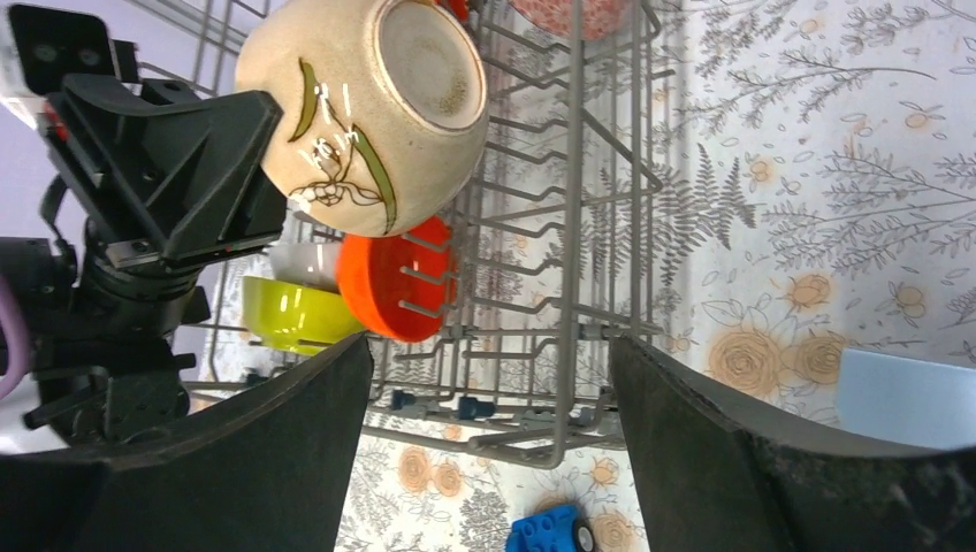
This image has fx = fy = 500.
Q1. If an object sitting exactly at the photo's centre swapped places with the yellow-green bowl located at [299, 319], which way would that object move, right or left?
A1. left

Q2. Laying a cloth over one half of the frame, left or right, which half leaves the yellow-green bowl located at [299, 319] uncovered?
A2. right

